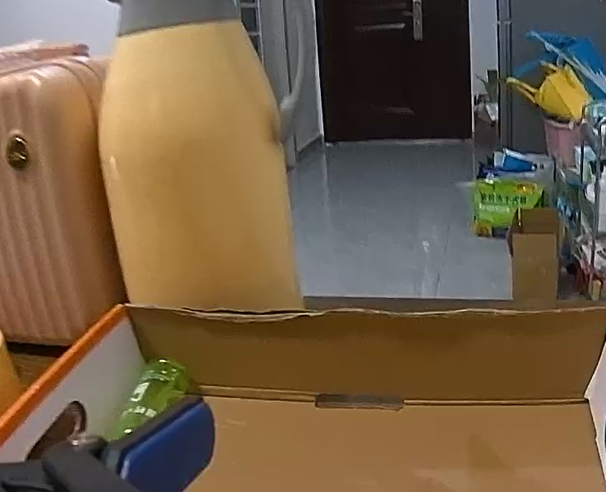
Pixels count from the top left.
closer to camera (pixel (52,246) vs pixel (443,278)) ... Pixel (52,246).
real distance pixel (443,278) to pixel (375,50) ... 258 cm.
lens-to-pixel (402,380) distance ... 37 cm.
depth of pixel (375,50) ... 441 cm.
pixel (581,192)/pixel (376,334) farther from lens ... Pixel (581,192).
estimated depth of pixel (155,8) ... 39 cm.
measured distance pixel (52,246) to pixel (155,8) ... 19 cm.
